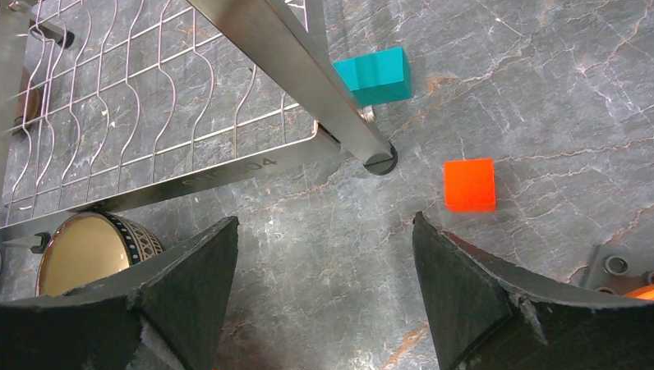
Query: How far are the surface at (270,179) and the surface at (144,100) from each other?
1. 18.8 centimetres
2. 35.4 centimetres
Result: 1.
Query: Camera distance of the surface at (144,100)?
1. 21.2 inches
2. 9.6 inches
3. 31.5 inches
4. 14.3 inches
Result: 4.
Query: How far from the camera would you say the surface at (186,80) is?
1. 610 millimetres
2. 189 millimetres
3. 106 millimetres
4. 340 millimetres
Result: 4.
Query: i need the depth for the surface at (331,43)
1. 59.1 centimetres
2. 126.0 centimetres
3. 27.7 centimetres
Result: 3.
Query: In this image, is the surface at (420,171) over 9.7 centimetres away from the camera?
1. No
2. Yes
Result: 2.
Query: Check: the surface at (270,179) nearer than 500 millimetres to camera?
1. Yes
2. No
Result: 1.
